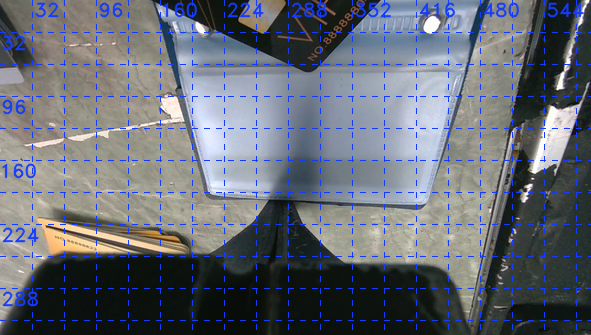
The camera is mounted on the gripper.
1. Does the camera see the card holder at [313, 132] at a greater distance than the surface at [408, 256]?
No
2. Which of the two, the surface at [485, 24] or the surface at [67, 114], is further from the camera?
surface at [67, 114]
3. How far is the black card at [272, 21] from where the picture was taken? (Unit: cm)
8.9
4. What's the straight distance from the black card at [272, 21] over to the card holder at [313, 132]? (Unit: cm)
4.0
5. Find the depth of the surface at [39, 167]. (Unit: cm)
15.7
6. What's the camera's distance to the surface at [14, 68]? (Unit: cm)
11.3
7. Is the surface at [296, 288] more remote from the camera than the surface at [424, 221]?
No
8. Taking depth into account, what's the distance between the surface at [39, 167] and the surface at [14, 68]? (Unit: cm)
6.3
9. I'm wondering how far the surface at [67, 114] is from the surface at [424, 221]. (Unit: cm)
17.4
